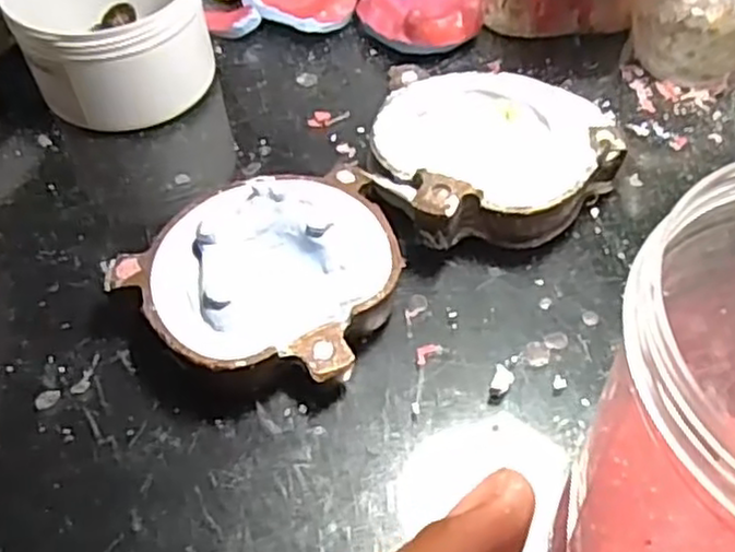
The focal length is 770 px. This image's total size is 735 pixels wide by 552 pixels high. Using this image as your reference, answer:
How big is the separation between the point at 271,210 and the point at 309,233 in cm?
2.0

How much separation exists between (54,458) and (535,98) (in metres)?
0.261

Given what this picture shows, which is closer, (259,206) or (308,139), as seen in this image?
(259,206)

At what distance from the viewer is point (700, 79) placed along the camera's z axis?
0.408m

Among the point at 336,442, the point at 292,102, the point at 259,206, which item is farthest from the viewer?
the point at 292,102

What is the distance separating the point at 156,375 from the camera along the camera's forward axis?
0.311 meters

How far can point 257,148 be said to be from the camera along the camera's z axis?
38.8cm

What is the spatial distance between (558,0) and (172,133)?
0.223 meters

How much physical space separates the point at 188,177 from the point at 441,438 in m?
0.180

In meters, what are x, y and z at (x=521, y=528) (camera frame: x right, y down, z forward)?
(0.021, 0.035, 0.104)

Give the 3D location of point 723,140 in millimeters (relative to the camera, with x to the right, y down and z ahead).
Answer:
(185, -70, 387)

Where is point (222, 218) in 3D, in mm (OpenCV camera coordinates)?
(-59, -23, 315)

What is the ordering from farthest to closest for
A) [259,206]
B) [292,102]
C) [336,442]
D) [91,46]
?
[292,102]
[91,46]
[259,206]
[336,442]

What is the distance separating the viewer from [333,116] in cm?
40.1

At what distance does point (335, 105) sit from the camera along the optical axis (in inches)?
16.02

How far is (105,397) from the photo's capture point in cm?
30.6

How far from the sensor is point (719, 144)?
0.386 meters

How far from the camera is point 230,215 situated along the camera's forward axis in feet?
1.040

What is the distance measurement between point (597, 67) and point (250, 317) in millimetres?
255

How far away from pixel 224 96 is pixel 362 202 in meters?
0.131

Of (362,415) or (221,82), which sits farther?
(221,82)

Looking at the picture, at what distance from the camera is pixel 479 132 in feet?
1.163

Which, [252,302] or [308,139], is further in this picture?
[308,139]
